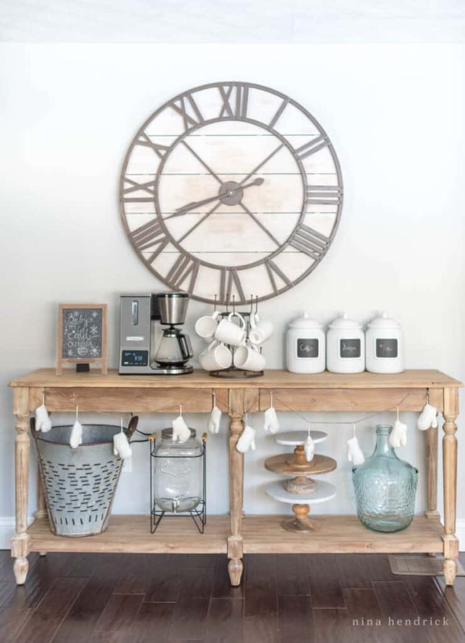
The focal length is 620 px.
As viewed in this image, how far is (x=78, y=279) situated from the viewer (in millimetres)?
2896

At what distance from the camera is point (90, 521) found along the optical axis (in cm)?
255

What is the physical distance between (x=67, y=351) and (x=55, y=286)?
37cm

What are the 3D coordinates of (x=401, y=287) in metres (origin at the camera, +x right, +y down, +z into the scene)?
(0.78, -0.15, 2.86)

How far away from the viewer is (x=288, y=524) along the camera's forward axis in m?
2.66

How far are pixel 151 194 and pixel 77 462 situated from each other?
122cm

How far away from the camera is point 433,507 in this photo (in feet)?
9.14

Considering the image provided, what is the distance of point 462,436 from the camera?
285 centimetres

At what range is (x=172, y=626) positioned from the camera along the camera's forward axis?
2168mm

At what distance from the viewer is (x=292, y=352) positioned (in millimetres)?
2707

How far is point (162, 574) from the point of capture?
2582mm

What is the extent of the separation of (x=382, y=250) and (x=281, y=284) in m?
0.49

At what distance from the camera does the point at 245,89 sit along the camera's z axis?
282 cm

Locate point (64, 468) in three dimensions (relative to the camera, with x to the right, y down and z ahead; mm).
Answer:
(-679, 596, 2531)

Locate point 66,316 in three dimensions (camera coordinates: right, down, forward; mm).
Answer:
(-727, -23, 2730)

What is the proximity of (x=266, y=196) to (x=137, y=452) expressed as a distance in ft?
4.33

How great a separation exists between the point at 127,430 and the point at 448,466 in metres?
1.32

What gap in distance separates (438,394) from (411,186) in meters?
0.98
